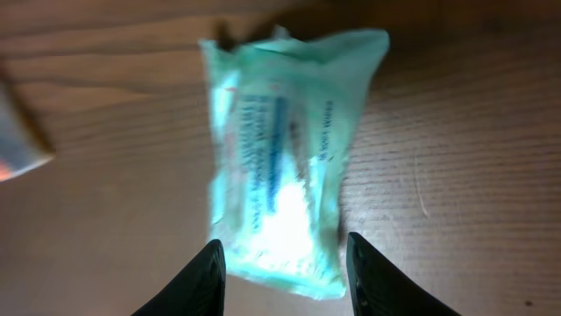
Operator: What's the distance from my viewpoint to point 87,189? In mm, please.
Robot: Its depth is about 195mm.
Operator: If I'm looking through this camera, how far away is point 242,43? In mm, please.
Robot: Somewhere near 132mm.
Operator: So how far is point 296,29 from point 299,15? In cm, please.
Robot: Best guess: 0.6cm.
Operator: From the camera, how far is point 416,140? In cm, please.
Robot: The depth is 12.9cm.
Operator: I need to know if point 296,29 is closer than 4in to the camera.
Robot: No.
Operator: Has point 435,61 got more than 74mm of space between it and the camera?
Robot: Yes.
